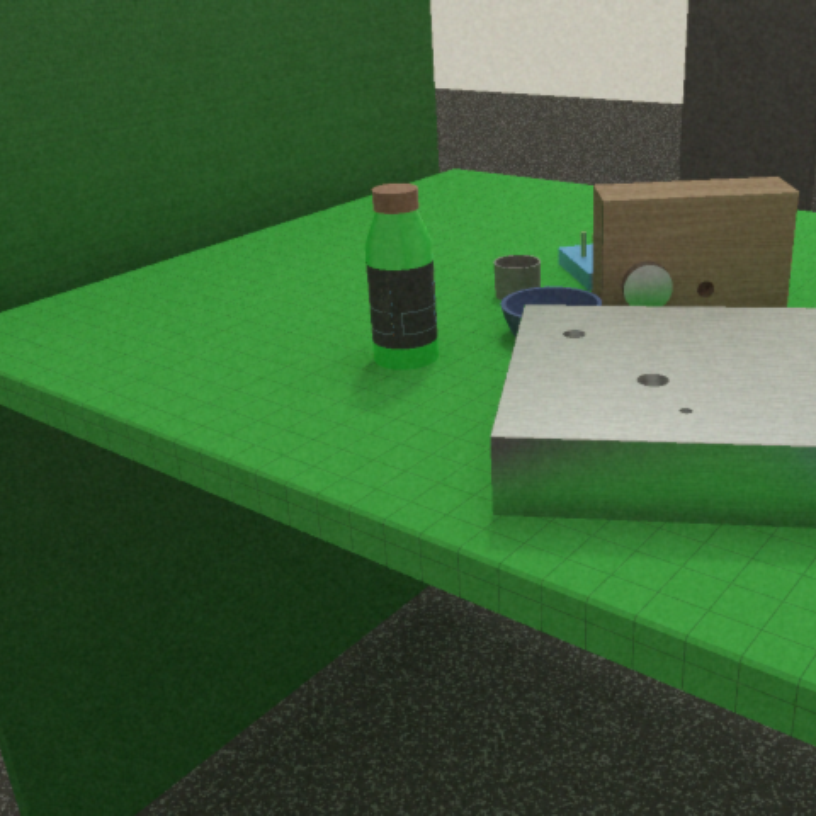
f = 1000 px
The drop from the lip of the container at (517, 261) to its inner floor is 2 centimeters.
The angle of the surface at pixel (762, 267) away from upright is 0°.
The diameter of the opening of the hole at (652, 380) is 2 centimeters.
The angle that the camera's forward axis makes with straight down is 65°.
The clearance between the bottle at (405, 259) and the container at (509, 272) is 11 centimeters.
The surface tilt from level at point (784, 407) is 0°.
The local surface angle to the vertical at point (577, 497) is 0°.
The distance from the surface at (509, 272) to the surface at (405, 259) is 16 centimeters.
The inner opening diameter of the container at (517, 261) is 3 centimeters.
